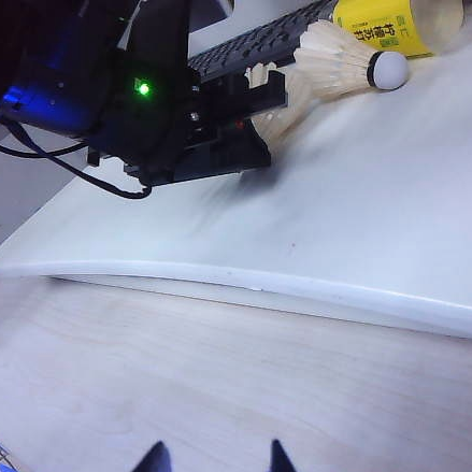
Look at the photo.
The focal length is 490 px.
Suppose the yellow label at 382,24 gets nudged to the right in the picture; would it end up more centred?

no

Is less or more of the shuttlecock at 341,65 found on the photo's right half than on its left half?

more

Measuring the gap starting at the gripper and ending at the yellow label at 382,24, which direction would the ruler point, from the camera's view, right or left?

right

